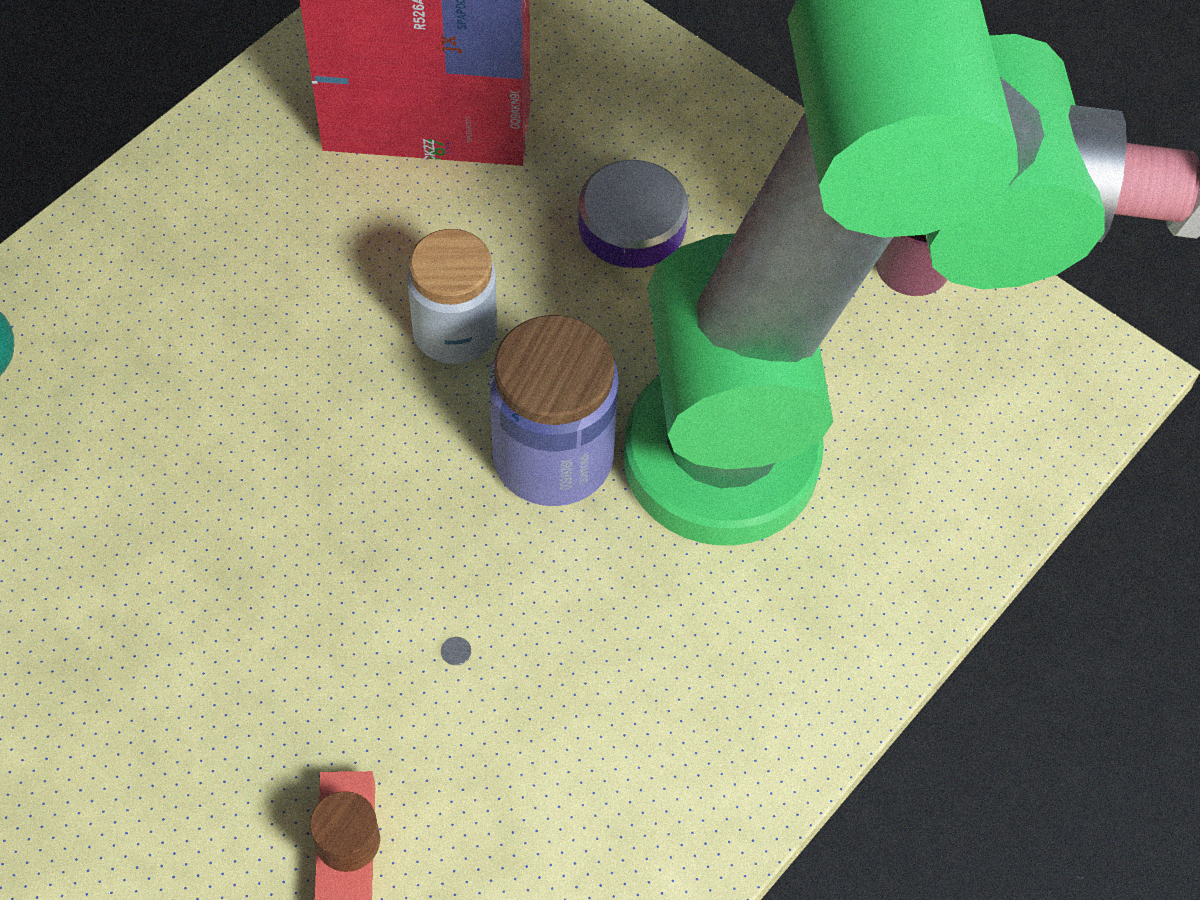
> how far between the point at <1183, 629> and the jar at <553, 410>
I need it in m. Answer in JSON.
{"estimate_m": 1.03}
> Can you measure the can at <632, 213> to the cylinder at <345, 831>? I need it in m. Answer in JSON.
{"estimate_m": 0.54}
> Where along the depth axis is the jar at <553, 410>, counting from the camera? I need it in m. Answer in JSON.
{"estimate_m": 1.33}
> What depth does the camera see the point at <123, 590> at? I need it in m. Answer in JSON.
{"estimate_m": 1.40}
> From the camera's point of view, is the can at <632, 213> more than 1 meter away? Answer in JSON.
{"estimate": true}
